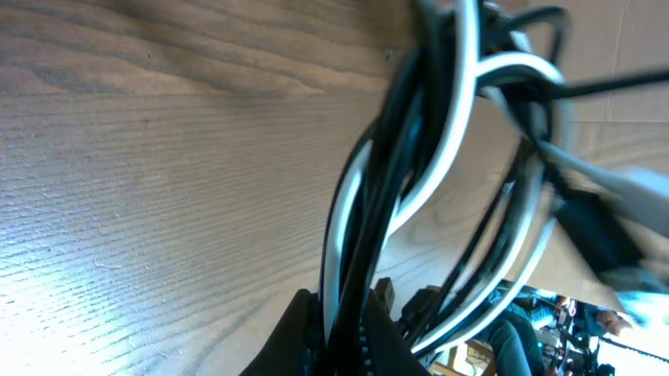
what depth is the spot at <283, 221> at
30.9 centimeters
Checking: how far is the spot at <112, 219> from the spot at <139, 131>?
5.7 centimeters
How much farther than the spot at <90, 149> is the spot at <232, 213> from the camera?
7.5 centimeters
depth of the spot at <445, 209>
56.9 centimeters
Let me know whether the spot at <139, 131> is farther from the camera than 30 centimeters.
no
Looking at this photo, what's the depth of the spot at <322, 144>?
33.1 centimeters
